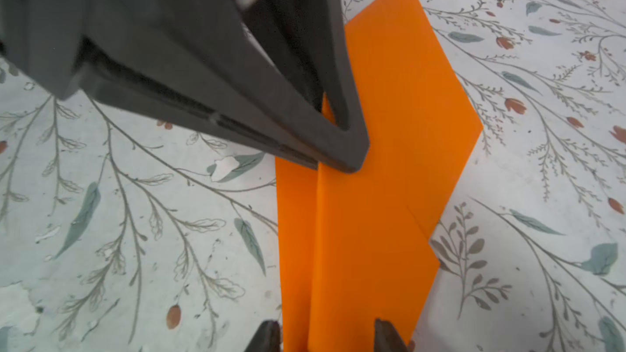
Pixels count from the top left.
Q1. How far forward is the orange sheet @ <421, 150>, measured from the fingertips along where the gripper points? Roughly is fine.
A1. The along-axis distance from the fingertips to the orange sheet @ <421, 150> works out to 0.08 m.

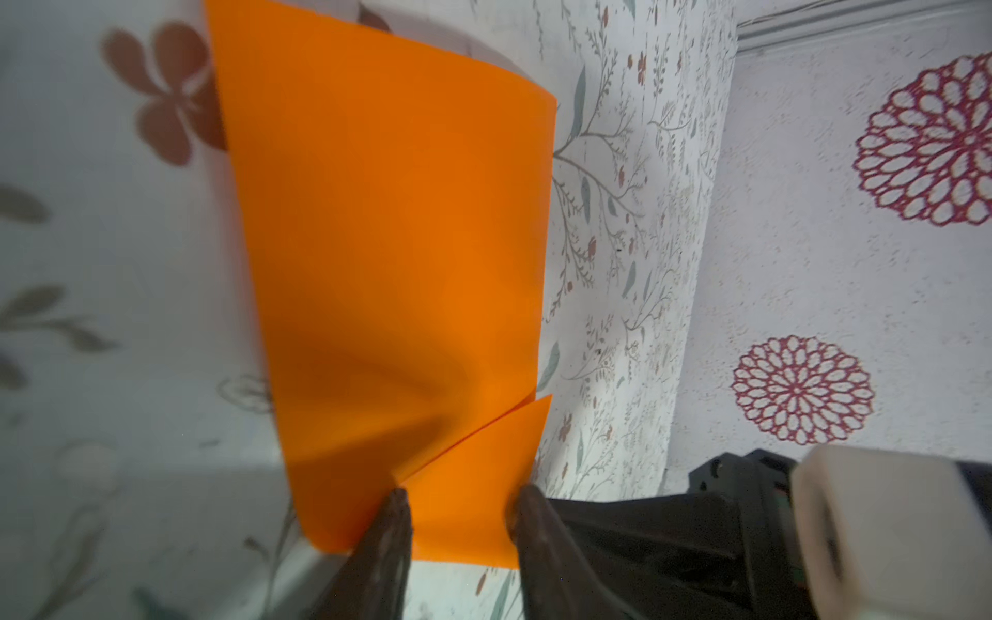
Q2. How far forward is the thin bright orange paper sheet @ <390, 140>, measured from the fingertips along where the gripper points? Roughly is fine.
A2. The along-axis distance from the fingertips to the thin bright orange paper sheet @ <390, 140> works out to 0.02 m.

